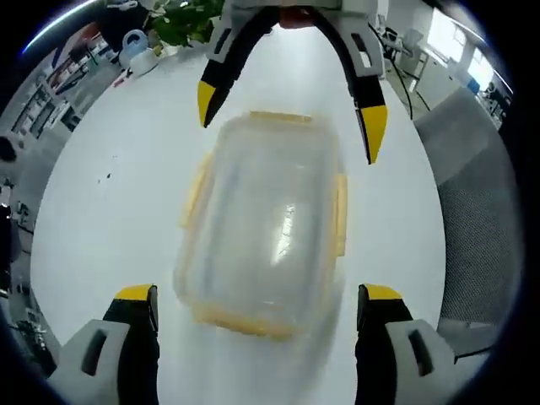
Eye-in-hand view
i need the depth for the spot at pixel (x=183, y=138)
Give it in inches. I'd say 9.9 inches.
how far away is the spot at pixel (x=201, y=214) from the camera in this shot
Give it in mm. The camera is 201 millimetres from the spot at pixel (x=201, y=214).
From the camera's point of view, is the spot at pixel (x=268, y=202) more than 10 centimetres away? Yes
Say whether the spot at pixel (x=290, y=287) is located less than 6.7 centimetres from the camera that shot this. No
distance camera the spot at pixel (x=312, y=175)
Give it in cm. 21.2 centimetres from the camera.
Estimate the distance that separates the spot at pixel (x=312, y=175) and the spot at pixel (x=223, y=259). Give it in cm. I get 14.3 centimetres.
